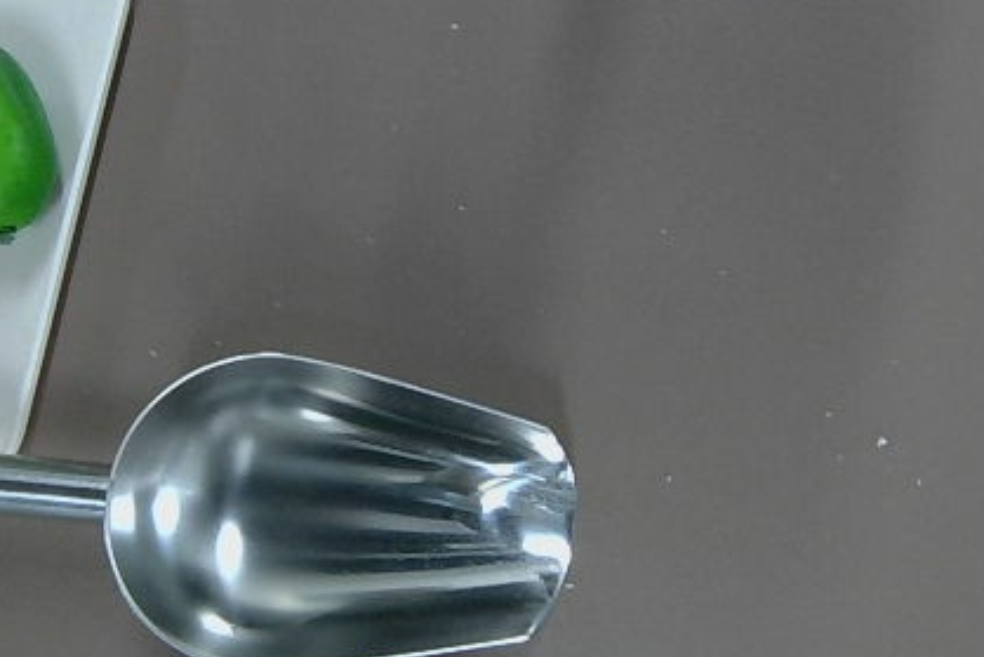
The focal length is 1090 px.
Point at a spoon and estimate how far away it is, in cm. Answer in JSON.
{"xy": [309, 514], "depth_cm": 34.6}
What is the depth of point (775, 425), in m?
0.36
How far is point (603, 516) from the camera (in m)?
0.37
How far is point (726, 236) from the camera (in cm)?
37.1
